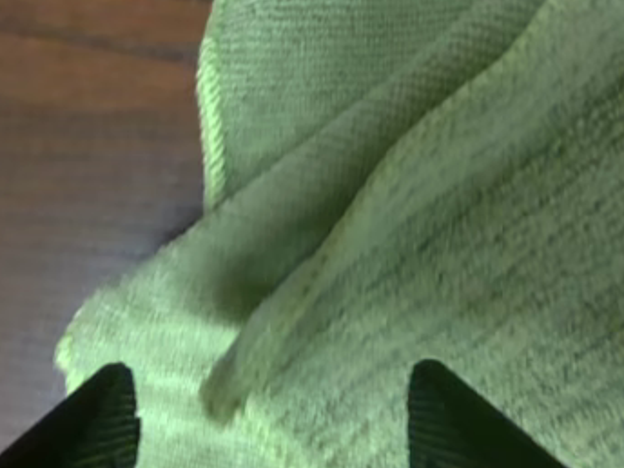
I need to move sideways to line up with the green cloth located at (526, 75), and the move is 5.0 centimetres right.
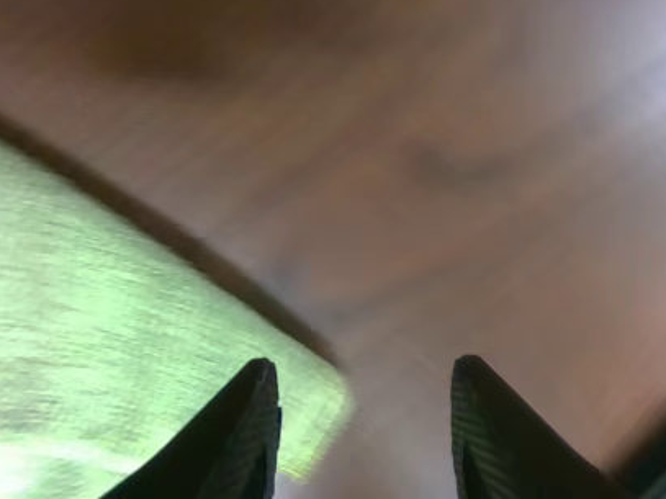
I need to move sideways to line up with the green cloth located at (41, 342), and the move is 9.7 centimetres left.
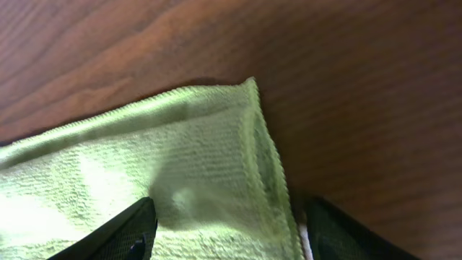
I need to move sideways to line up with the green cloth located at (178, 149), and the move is 2.1 centimetres left.
